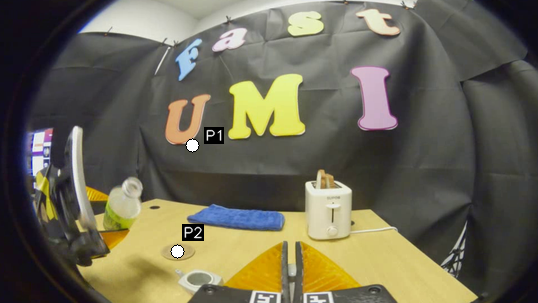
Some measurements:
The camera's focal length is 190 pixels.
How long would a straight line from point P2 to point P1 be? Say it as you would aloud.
sixty-three centimetres
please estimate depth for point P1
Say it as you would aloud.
eighty-eight centimetres
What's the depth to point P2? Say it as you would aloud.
thirty-six centimetres
